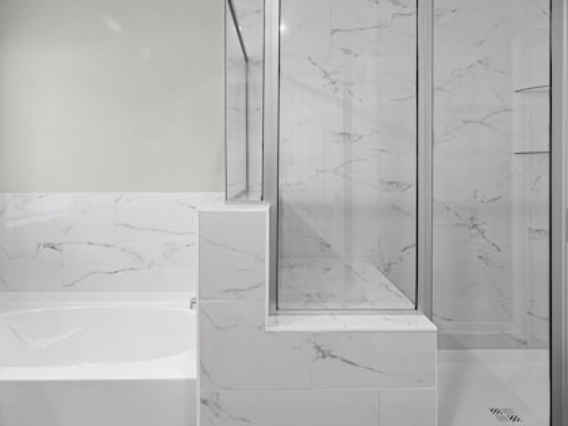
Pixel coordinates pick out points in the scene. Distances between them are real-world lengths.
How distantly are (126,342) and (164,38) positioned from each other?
5.64 feet

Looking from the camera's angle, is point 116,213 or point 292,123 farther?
point 116,213

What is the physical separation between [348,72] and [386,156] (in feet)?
1.02

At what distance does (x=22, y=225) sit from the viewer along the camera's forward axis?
3.17 metres

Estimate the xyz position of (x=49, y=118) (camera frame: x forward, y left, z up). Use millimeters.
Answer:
(3137, 1360, 551)

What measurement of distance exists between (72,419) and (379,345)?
1183 mm

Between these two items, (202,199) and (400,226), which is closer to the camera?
(400,226)

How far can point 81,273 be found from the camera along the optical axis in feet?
10.5

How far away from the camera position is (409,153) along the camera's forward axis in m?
1.84

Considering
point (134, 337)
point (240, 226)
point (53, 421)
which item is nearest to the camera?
point (240, 226)

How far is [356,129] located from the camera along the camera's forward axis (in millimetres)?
1828

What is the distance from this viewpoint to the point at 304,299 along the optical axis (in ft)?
6.20

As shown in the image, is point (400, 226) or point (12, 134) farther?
point (12, 134)

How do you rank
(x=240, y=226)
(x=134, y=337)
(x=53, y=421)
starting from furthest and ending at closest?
(x=134, y=337) → (x=53, y=421) → (x=240, y=226)

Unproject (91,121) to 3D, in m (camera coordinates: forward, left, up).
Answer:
(3.14, 1.12, 0.54)

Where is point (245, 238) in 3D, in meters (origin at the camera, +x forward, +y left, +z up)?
(1.76, 0.12, -0.08)

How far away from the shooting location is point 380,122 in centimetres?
184

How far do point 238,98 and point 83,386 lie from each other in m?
1.22

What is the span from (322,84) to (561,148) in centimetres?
84

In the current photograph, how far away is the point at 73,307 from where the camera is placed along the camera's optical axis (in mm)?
3088

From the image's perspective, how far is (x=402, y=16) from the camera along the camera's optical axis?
70.8 inches

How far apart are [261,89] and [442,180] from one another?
2.28 ft

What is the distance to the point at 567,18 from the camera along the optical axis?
5.84ft
